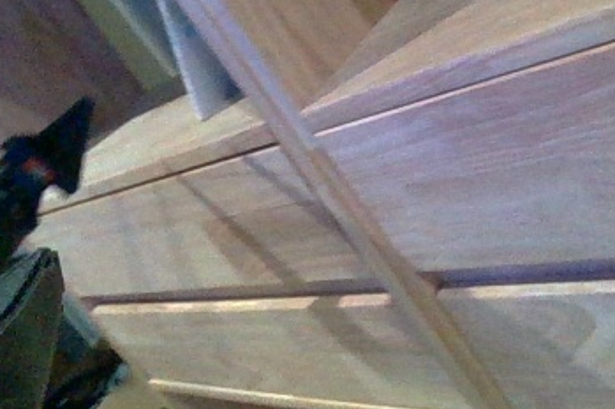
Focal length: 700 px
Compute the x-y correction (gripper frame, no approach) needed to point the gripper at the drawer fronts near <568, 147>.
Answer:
right 14.1 centimetres; down 12.9 centimetres
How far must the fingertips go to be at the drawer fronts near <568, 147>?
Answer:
approx 30.4 centimetres
